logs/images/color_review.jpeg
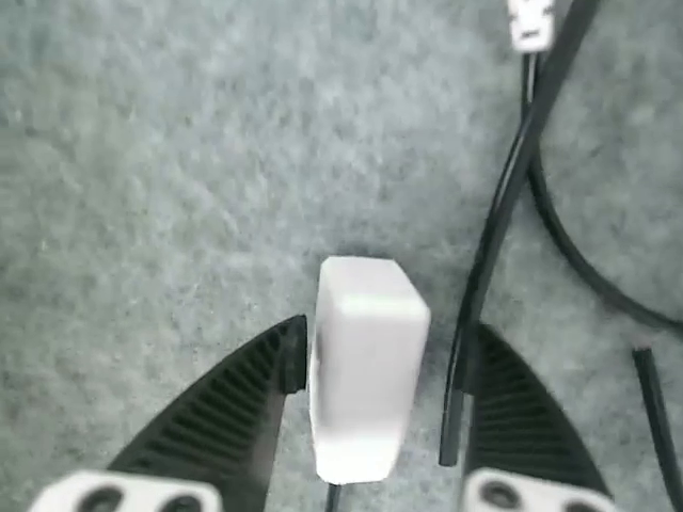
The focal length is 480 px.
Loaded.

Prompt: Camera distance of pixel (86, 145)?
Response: About 13.0 cm

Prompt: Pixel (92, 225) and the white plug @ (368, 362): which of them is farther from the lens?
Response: Pixel (92, 225)

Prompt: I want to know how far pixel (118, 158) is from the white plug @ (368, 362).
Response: About 8.5 cm

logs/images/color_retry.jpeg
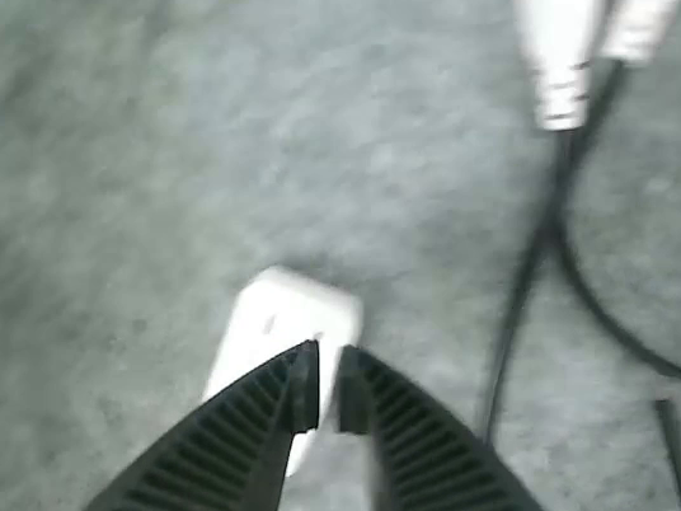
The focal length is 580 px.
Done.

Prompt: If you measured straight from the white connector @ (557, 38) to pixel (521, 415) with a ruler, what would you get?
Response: About 10.8 cm

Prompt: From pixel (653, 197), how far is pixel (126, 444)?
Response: About 17.4 cm

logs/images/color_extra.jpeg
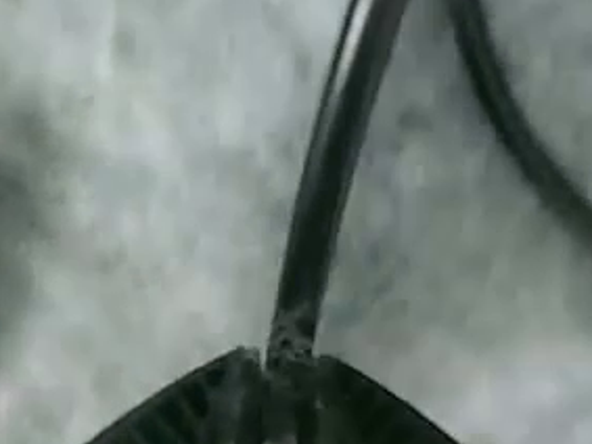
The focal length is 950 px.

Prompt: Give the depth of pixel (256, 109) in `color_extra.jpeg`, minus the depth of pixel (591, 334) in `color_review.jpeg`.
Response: -2.2 cm

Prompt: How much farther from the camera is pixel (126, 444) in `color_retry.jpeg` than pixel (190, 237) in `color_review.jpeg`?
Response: 4.7 cm

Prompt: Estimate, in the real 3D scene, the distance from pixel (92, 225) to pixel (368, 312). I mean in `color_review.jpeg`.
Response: About 8.4 cm

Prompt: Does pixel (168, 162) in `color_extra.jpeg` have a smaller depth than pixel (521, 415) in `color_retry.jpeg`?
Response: Yes

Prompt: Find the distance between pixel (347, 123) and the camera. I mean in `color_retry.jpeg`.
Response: About 15.9 cm

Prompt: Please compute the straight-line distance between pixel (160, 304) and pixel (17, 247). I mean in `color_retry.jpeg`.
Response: About 4.5 cm

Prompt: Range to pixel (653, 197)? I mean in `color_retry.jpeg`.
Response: About 16.0 cm

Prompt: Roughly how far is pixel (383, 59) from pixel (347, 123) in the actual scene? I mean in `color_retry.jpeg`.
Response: About 1.9 cm

